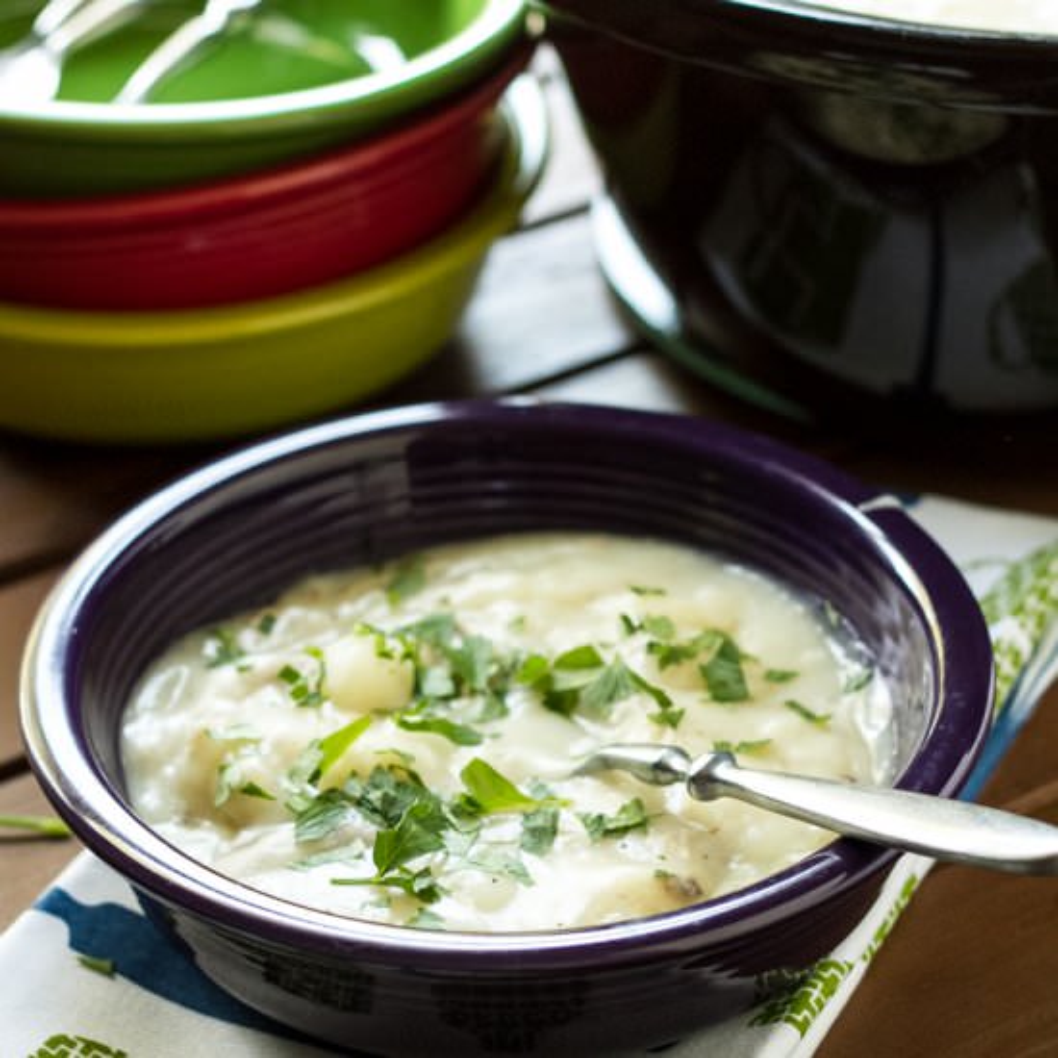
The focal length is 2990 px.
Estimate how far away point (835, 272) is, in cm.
61.8
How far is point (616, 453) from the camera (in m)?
0.585
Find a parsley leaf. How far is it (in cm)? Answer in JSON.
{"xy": [495, 789], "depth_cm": 50.4}
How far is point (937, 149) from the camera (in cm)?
58.2
